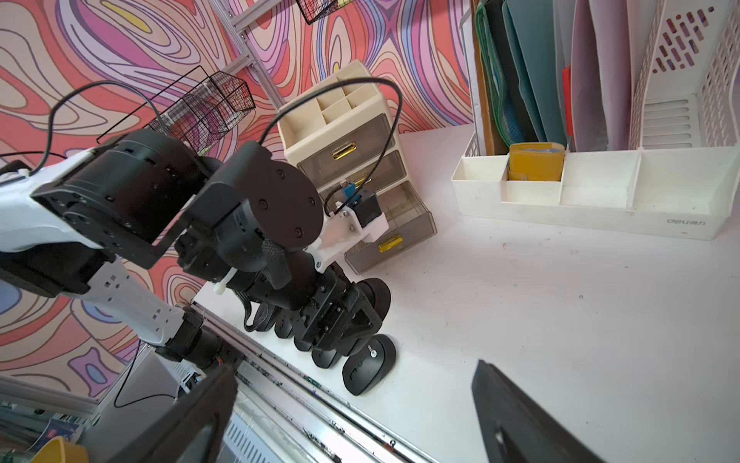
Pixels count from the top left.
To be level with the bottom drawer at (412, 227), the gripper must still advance 15.7 inches.
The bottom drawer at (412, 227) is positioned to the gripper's right.
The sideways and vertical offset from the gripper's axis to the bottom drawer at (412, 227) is 4.1 inches to the right and 5.3 inches down.
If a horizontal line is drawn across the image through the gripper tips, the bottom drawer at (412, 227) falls above it.
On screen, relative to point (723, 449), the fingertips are higher.
